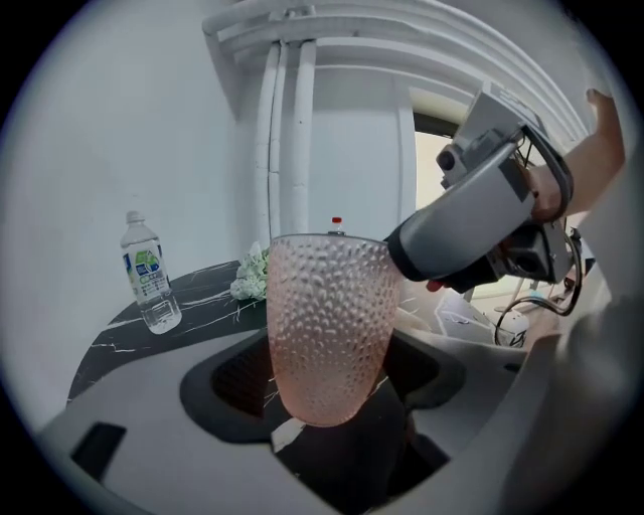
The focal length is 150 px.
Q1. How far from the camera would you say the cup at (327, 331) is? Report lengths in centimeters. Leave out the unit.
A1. 7.0

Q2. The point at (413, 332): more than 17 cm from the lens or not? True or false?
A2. false

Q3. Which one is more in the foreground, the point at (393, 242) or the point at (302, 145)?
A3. point at (393, 242)

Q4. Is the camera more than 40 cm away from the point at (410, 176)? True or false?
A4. true

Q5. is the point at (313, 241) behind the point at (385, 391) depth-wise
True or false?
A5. false

